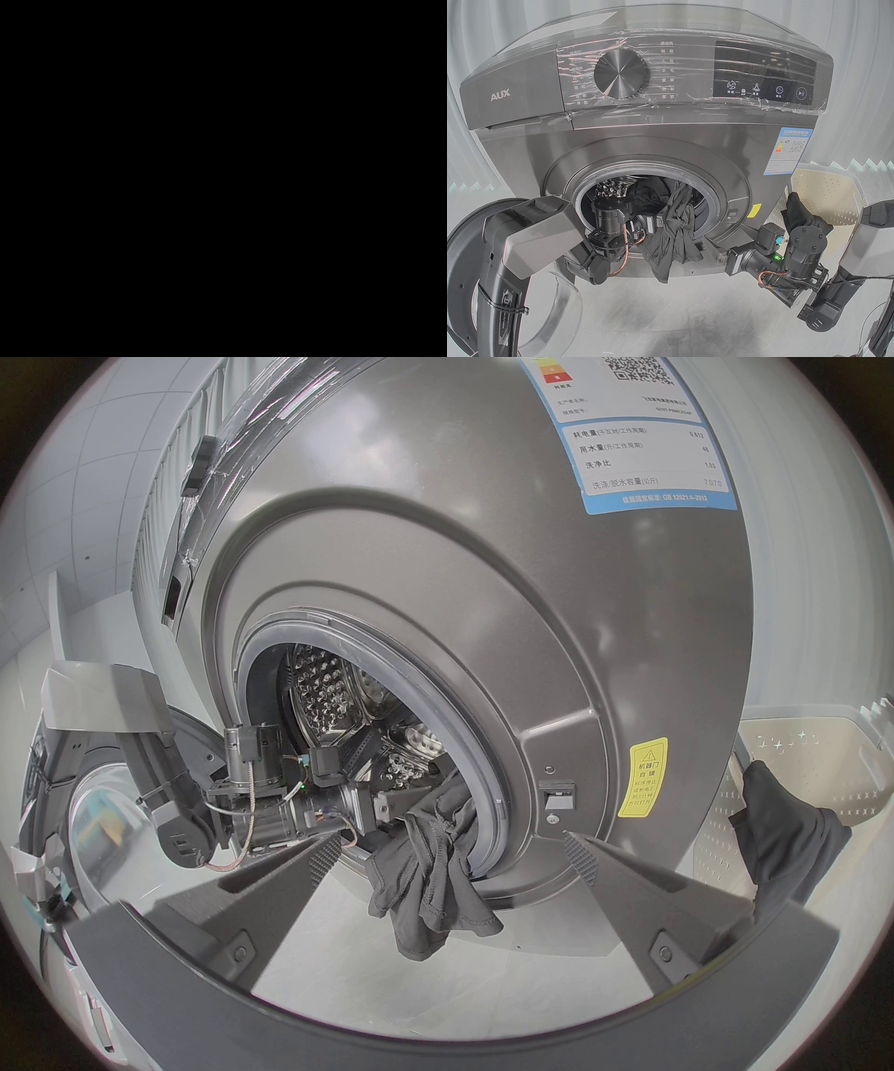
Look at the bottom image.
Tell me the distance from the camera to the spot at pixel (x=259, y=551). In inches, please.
4.8 inches
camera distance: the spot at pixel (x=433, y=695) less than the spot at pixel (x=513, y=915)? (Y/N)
Y
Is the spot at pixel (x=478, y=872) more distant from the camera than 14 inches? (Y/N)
N
